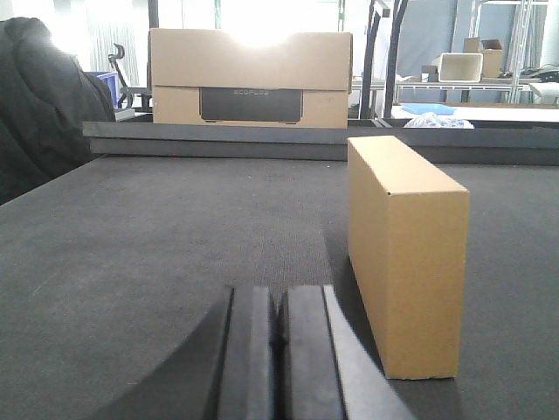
The vector from the dark panel located at (251,105) to the package located at (406,254) has a length of 78 cm.
The package located at (406,254) is at a depth of 31 cm.
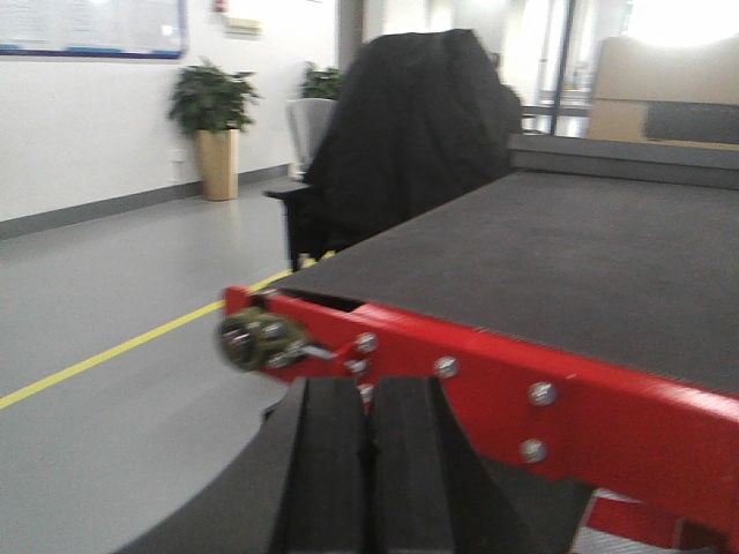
The vector from the spot at (383,257) to the spot at (573,155) has a length of 58 cm.
The spot at (577,448) is at a depth of 41 cm.
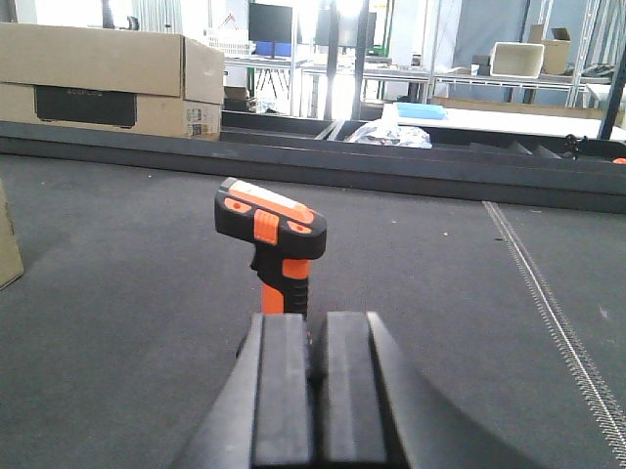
The vector from the raised back rail located at (392,162) to the scanner gun located at (273,243) has a length of 65 cm.
The scanner gun located at (273,243) is at a depth of 41 cm.
